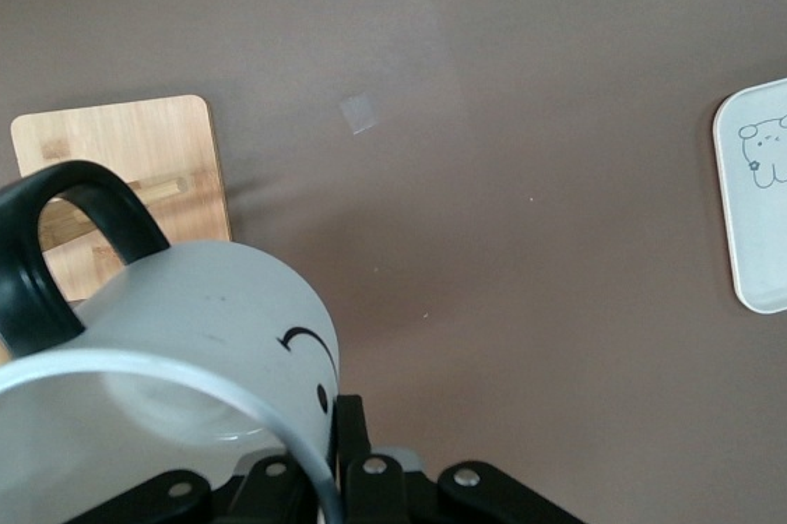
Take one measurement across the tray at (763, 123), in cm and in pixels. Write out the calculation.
Physical span ≈ 21.7 cm
Edges: (762, 85), (762, 312)
Span in pixels = 312 − 85 = 227 px
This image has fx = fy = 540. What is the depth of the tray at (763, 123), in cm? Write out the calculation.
Distance from the camera = focal length × physical span / span in pixels = 540 × 21.7 / 227 = 51.6 cm
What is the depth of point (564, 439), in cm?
53.6
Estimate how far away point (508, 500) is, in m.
0.103
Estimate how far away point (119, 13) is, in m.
0.442
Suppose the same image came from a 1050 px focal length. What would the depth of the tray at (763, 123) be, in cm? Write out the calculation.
Distance from the camera = focal length × physical span / span in pixels = 1050 × 21.7 / 227 = 100.4 cm
